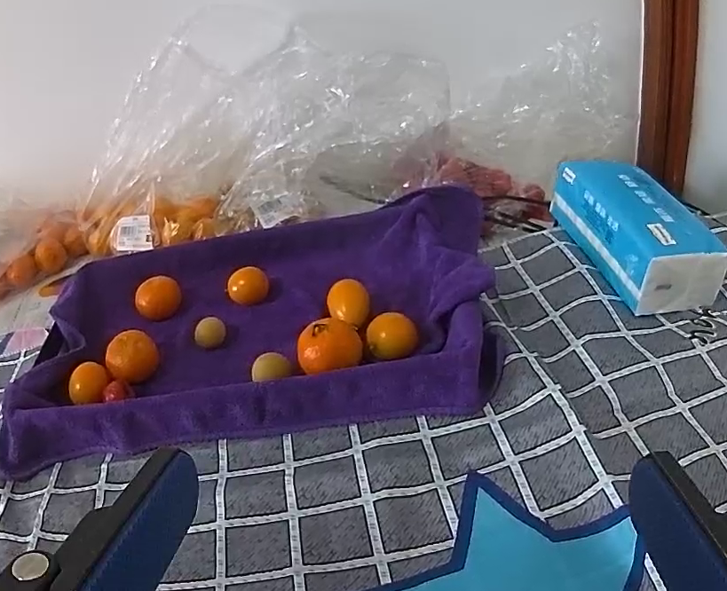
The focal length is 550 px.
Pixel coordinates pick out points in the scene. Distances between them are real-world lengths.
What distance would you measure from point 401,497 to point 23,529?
0.249 metres

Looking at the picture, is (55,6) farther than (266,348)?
Yes

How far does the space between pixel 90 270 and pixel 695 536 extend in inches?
20.49

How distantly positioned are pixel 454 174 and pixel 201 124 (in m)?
0.272

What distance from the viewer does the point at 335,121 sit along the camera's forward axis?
0.486 m

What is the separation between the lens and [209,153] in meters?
0.556

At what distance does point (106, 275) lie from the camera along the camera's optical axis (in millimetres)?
481

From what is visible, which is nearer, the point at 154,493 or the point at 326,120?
the point at 154,493

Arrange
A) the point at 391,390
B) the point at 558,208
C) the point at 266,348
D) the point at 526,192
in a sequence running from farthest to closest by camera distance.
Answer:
the point at 526,192 → the point at 558,208 → the point at 266,348 → the point at 391,390

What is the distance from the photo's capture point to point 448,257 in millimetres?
410

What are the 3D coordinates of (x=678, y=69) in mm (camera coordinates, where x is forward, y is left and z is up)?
(563, -390, 289)

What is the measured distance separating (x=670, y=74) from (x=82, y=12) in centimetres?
71.9

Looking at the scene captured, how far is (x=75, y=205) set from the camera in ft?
1.997

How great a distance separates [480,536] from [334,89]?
33.8 centimetres

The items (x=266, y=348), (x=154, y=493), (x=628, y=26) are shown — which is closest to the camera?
(x=154, y=493)

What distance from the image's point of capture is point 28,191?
2.003 ft

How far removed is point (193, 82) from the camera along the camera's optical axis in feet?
1.684

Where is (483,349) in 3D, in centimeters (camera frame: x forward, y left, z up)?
(35.3, -7.9, -3.5)

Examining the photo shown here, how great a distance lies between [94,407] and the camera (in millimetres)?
323

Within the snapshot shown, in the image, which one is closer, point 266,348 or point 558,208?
point 266,348

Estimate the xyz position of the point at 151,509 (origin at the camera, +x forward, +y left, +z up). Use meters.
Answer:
(0.089, 0.039, -0.039)

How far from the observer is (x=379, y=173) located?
0.514 metres

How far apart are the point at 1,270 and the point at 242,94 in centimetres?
31.6
